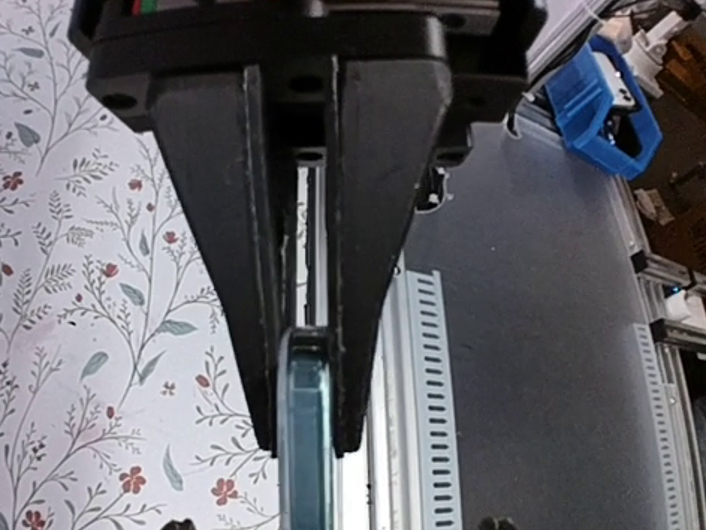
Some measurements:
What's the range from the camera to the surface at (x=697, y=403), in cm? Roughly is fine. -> Roughly 84 cm
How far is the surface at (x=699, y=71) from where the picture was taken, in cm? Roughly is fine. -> Roughly 361 cm
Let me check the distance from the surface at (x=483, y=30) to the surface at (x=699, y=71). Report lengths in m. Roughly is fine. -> Roughly 4.96 m
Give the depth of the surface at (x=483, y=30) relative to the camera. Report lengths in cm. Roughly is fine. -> Roughly 10 cm
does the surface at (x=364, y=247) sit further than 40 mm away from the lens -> Yes
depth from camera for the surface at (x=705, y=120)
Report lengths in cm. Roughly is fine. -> Roughly 398 cm
